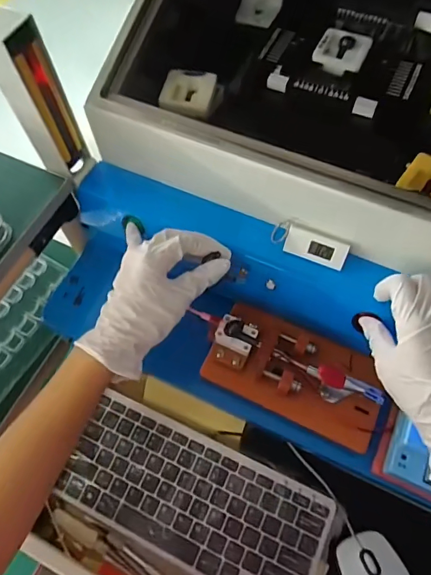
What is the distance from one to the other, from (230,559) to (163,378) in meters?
0.185

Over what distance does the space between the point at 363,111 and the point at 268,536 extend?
422 millimetres

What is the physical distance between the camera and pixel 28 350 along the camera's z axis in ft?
1.737

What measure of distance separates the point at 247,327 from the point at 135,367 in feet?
0.379

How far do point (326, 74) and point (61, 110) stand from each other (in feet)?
0.859

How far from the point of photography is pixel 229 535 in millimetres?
422

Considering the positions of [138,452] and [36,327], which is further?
[36,327]

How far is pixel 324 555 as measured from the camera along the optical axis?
1.345ft

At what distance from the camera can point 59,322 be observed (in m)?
0.486

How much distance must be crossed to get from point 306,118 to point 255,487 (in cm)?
37.3

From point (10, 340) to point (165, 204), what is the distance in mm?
268

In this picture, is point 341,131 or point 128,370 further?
point 341,131

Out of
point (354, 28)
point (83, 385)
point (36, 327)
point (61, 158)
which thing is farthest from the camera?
point (36, 327)

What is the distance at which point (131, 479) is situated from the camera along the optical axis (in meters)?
0.448

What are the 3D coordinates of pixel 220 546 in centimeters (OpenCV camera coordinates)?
(0.5, 25.3, 42.0)

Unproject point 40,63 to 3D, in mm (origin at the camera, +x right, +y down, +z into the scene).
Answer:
(-146, -187, 357)

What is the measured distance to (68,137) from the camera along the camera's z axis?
0.419 metres

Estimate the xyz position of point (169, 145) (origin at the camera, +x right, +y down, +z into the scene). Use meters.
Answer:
(-0.043, -0.132, 0.400)

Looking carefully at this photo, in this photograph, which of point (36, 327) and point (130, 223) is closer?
point (130, 223)

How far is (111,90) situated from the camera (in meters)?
0.407

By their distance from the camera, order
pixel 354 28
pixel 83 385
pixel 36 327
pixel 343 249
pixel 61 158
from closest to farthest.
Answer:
pixel 83 385, pixel 343 249, pixel 61 158, pixel 354 28, pixel 36 327

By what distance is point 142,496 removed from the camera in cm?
44.2

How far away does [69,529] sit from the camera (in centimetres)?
43.5
